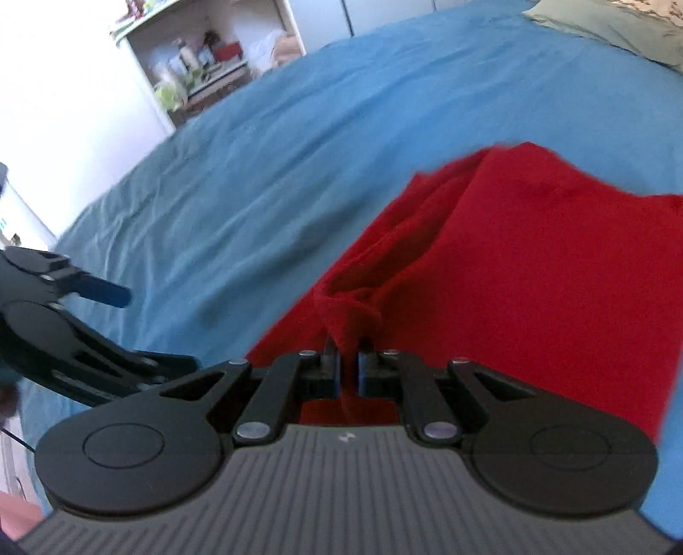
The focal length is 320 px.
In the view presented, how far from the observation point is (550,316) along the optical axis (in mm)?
143

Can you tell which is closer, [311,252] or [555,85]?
[311,252]

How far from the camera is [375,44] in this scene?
563mm

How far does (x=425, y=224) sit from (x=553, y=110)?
0.30m

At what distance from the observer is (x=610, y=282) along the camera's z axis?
141mm

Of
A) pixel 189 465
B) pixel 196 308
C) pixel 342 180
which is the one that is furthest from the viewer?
pixel 342 180

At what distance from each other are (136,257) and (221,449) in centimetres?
29.9

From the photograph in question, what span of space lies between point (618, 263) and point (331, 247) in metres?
0.20

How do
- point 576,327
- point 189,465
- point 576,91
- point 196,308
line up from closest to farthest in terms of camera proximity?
point 189,465, point 576,327, point 196,308, point 576,91

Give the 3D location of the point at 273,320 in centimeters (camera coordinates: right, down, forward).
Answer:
(-4.8, 2.6, 19.7)

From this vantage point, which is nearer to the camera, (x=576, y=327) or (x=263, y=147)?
(x=576, y=327)

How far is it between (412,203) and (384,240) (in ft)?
0.12

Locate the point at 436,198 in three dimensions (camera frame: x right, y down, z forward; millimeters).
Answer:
(55, -52, 193)

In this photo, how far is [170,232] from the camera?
0.931 ft

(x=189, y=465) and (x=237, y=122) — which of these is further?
(x=237, y=122)

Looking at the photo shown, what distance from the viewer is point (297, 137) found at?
0.34 metres

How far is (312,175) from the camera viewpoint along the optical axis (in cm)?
28.7

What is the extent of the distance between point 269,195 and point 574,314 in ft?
0.85

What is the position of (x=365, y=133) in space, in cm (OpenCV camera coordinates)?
(1.8, -15.7, 32.0)

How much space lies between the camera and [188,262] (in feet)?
0.82

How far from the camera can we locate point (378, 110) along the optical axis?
0.35 m

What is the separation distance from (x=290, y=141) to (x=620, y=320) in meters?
0.35

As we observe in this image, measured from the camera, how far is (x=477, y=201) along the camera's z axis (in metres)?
0.19
